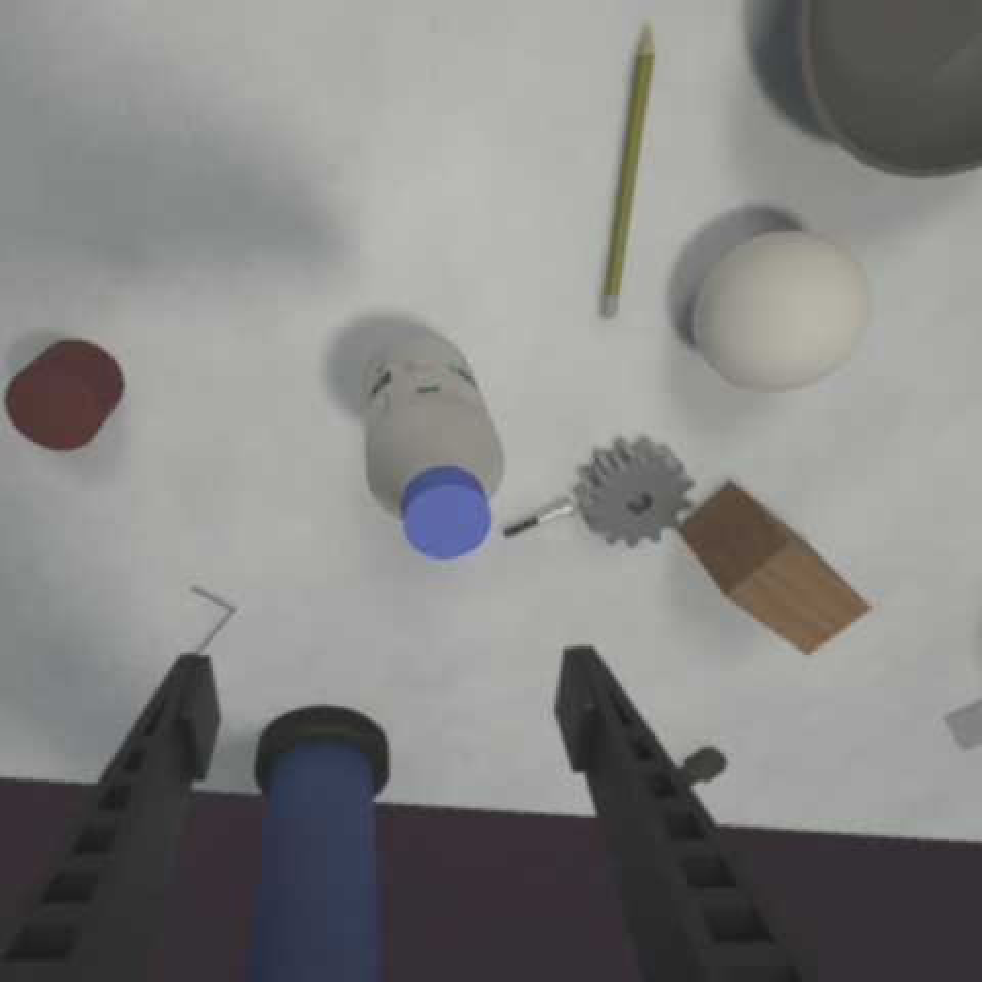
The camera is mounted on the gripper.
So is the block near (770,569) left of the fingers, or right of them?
right
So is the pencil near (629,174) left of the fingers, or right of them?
right
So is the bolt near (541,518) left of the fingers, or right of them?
right
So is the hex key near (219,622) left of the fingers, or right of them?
left
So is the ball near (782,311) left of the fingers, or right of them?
right
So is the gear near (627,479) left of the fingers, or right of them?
right
